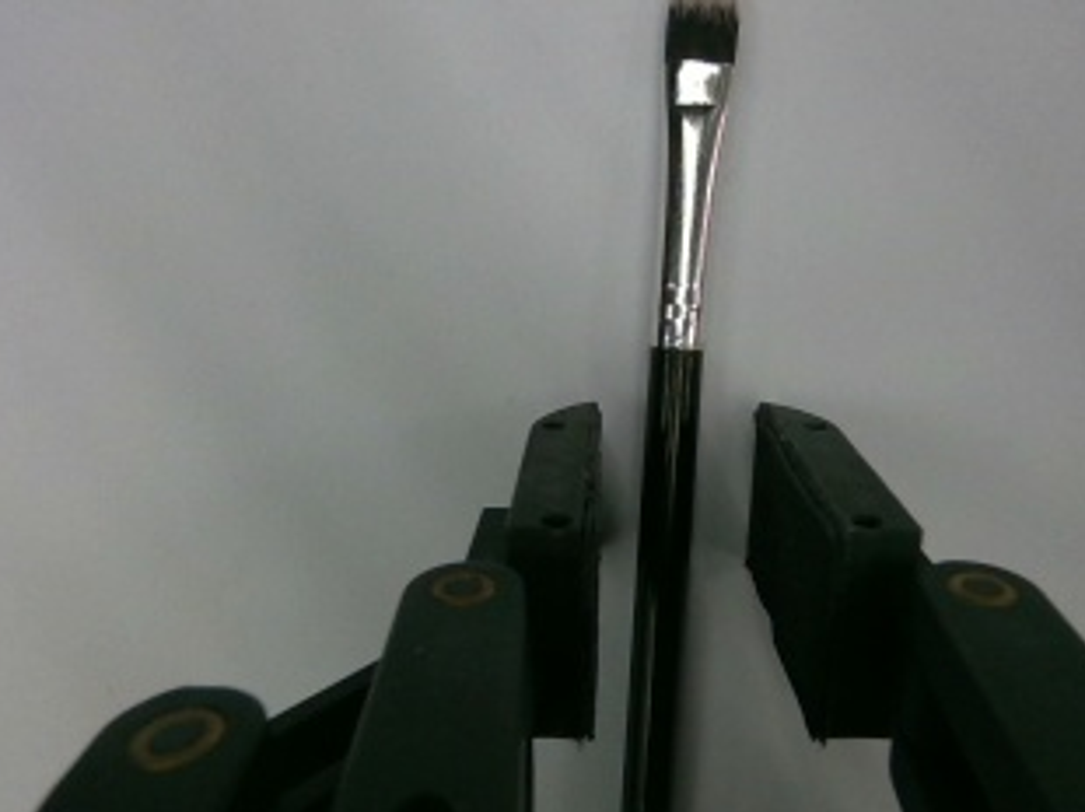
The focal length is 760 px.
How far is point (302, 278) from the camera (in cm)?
11.1
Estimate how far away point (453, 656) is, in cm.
5.8
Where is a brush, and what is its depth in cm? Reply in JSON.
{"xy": [656, 652], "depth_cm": 10.8}
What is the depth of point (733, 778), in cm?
11.1
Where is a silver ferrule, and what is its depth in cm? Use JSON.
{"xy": [694, 78], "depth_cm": 10.7}
